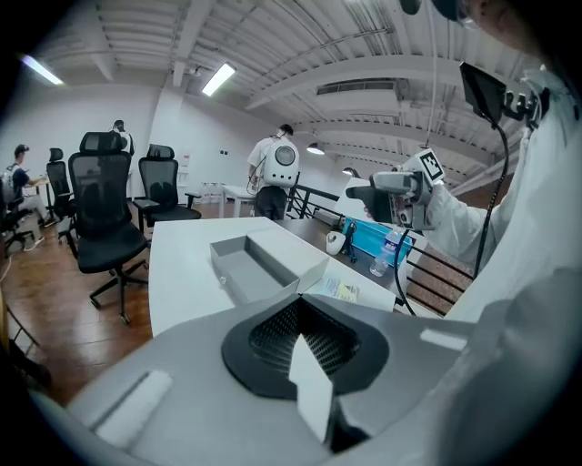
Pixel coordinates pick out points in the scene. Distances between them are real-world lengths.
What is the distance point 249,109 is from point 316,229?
3972mm

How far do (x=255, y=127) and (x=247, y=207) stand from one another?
2307mm

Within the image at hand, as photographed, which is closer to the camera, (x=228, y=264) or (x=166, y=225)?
(x=228, y=264)

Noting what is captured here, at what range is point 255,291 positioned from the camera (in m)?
0.313

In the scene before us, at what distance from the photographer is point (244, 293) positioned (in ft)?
0.807

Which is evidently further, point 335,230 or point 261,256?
point 335,230

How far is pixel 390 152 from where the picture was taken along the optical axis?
3495mm

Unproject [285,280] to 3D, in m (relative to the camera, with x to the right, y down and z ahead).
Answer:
(-0.021, 0.131, 0.350)

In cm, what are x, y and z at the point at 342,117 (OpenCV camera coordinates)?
(126.4, -292.6, 282.5)

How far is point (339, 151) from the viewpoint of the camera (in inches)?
174.05

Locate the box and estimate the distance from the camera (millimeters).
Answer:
(259, 265), 405 millimeters

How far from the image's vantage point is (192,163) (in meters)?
2.468

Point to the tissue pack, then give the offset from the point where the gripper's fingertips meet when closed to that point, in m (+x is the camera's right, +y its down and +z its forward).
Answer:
(341,289), offset (0.144, 0.131, 0.291)

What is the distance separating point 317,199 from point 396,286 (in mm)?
4040

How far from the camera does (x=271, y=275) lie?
37.4cm

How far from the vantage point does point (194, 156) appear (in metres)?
2.440

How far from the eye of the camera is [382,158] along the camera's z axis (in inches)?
145.44

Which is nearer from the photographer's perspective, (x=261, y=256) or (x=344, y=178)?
(x=261, y=256)

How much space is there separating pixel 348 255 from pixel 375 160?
5105 mm
